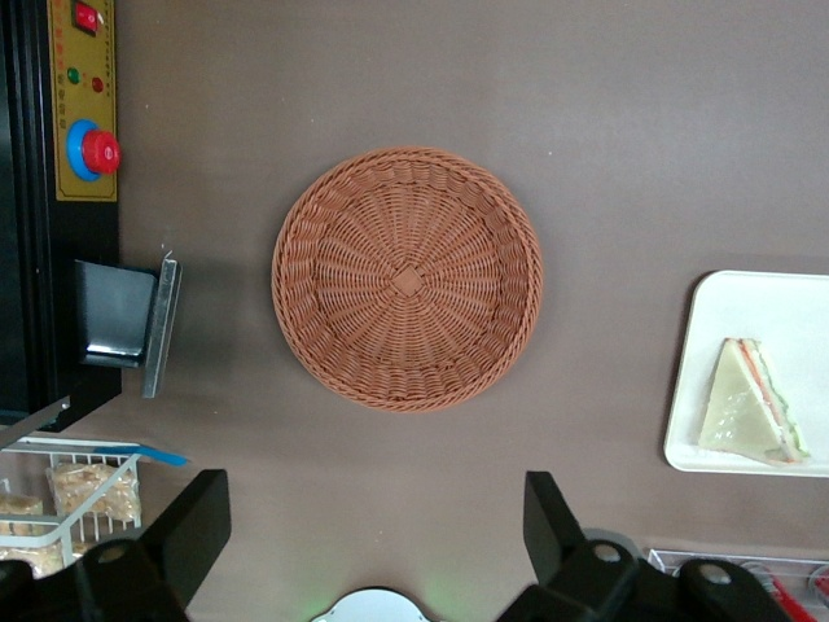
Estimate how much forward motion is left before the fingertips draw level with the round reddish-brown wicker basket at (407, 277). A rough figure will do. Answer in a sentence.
Along where the gripper points, the separation between its tips and the round reddish-brown wicker basket at (407, 277) is 43 centimetres.
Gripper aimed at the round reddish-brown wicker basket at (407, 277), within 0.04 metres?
yes
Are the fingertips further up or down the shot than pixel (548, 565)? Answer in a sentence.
In the shot, the fingertips appear further up.
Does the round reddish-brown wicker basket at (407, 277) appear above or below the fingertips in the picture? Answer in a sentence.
The round reddish-brown wicker basket at (407, 277) appears above the fingertips in the picture.
